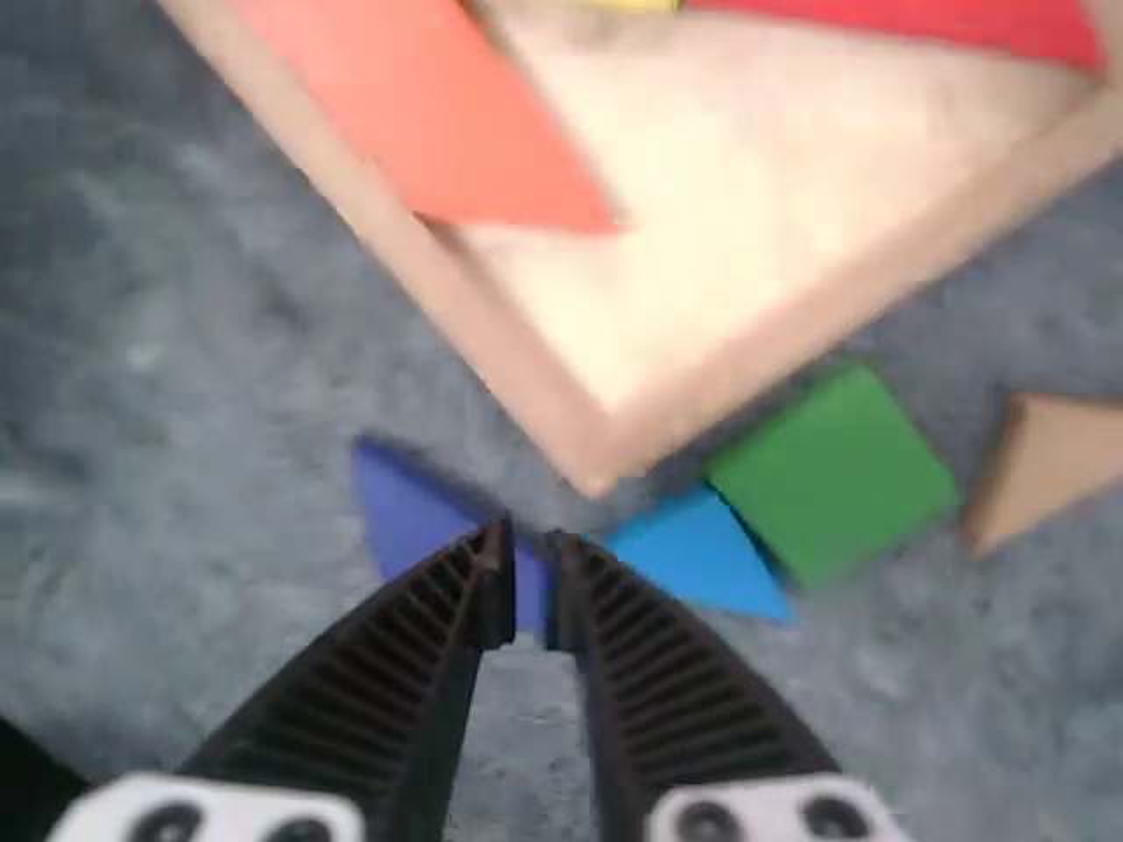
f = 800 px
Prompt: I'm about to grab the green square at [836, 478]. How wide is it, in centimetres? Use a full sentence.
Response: Edge to edge, the green square at [836, 478] spans 3.6 centimetres.

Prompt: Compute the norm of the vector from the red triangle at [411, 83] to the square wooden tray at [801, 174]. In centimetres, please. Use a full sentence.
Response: The real-world distance between the red triangle at [411, 83] and the square wooden tray at [801, 174] is approximately 6.8 centimetres.

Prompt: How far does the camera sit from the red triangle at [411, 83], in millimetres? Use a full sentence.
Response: Looking through the camera, the red triangle at [411, 83] is about 128 millimetres away.

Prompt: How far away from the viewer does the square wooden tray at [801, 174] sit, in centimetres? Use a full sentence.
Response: The square wooden tray at [801, 174] is at a depth of 14.1 centimetres.

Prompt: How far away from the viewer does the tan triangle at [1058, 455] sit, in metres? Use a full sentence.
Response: The depth of the tan triangle at [1058, 455] is 0.159 metres.

